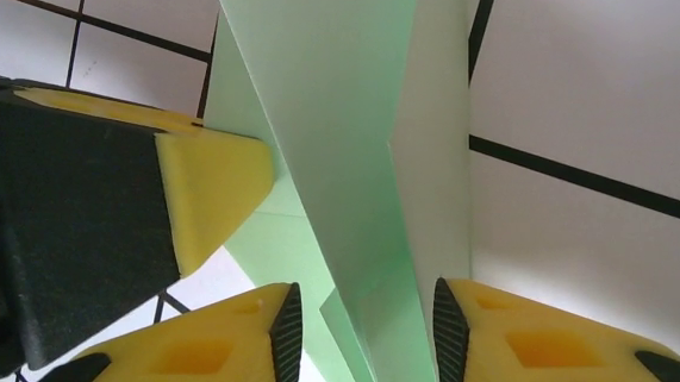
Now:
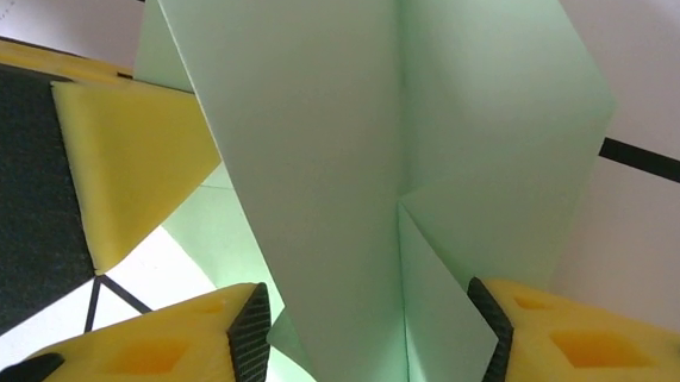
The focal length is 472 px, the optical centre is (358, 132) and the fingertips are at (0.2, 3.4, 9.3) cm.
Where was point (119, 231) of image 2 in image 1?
[198, 244]
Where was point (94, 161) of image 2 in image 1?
[182, 191]
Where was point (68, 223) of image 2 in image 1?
[162, 238]
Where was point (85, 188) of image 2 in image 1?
[175, 212]
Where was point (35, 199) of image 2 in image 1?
[140, 219]
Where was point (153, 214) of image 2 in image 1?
[220, 235]
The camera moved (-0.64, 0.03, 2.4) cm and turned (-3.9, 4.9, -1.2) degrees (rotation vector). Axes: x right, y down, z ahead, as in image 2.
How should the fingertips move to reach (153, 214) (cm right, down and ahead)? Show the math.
In image 1: (220, 235)
Lens distortion: small, but the point shifts too little to triangulate reliably
Depth by eye ≈ 9.2 cm
Right of the camera = (x - centre x) * depth / focal length = (153 - 358) * 9.2 / 472 = -4.0 cm
Down from the camera = (y - centre y) * depth / focal length = (214 - 132) * 9.2 / 472 = 1.6 cm
Offset = (right, down, depth) - fingertips = (-4.0, 1.6, 9.2) - (0.2, 3.4, 9.3) = (-4.2, -1.8, -0.1) cm
Is that point where the fingertips would close? maybe
